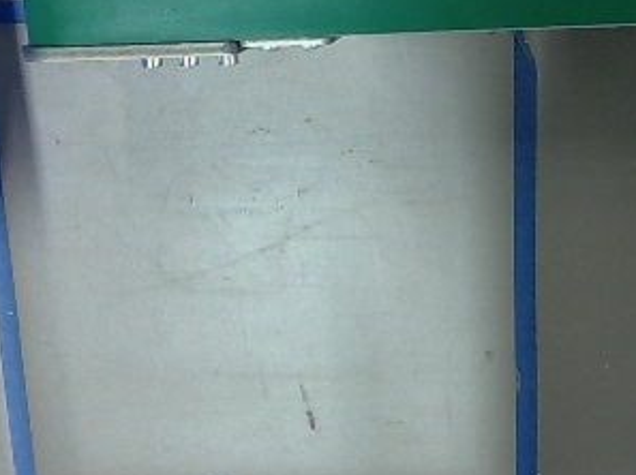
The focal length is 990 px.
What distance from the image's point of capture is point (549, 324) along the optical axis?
0.453 metres

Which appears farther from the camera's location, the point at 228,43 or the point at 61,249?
the point at 61,249

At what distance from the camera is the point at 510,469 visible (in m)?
0.477

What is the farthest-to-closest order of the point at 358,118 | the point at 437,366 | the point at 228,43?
the point at 437,366 > the point at 358,118 > the point at 228,43

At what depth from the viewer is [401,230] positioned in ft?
1.476

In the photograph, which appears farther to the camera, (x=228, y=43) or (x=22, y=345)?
(x=22, y=345)

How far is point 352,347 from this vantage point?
0.470 meters

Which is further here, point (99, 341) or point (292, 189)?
point (99, 341)

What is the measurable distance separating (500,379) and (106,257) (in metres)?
0.189

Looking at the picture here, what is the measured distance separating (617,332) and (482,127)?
0.115 metres

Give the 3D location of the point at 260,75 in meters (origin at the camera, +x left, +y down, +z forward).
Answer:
(0.025, -0.071, 0.438)

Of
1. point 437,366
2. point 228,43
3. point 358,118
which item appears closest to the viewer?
point 228,43

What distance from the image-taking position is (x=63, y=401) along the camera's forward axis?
49.8 cm

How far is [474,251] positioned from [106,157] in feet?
0.557

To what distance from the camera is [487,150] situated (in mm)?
433

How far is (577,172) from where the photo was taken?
430mm

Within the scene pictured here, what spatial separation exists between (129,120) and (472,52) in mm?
154

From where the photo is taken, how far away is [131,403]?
1.621ft

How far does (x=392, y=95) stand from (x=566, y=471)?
0.199m

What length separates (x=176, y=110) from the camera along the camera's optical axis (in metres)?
0.448

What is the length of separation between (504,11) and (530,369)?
0.184m

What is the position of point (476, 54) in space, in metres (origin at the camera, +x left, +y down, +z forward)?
(-0.068, -0.079, 0.422)

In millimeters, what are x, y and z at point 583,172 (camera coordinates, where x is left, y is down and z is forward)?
(-117, -28, 430)
